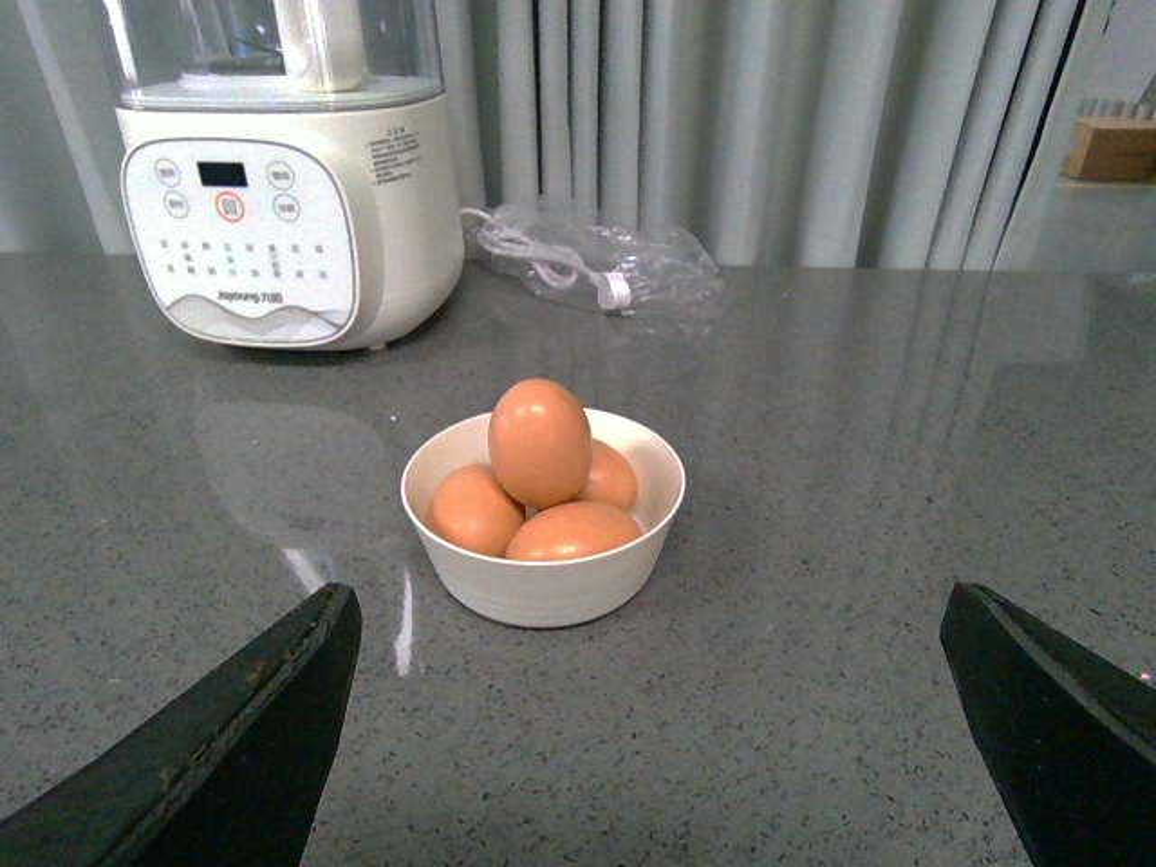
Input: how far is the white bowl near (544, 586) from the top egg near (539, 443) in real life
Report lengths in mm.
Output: 54 millimetres.
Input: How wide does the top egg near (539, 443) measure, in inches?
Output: 1.6 inches.
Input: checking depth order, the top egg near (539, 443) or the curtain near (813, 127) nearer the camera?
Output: The top egg.
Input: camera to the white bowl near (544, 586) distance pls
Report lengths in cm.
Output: 26.2 centimetres.
